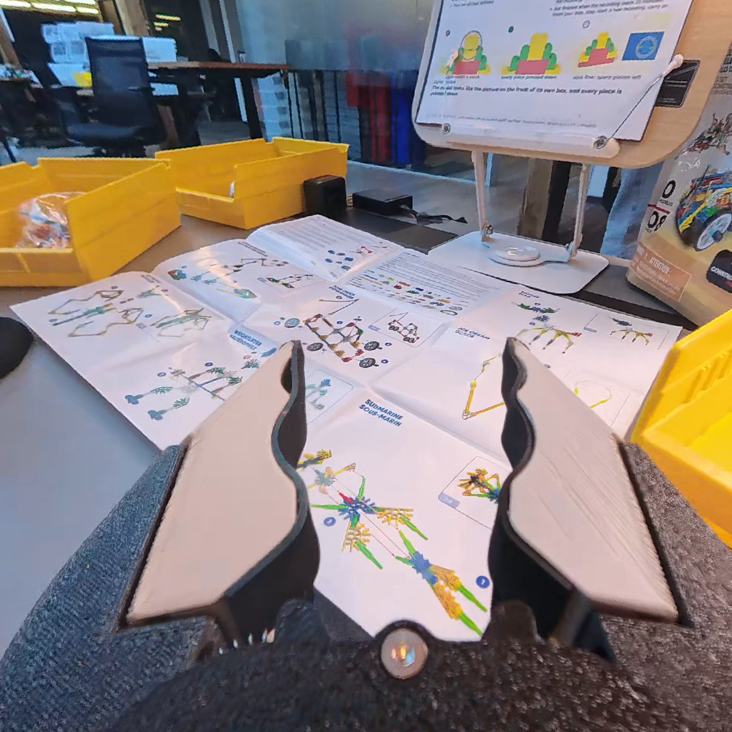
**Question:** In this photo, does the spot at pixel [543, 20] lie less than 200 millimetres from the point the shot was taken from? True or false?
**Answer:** false

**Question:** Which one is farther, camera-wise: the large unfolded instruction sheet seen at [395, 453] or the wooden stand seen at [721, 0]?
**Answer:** the wooden stand

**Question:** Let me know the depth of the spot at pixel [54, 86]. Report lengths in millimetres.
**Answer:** about 3693 millimetres

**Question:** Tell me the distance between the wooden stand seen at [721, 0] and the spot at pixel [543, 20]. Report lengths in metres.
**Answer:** about 0.17 metres

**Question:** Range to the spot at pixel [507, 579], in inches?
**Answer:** about 3 inches

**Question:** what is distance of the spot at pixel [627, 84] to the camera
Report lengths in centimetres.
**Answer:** about 41 centimetres

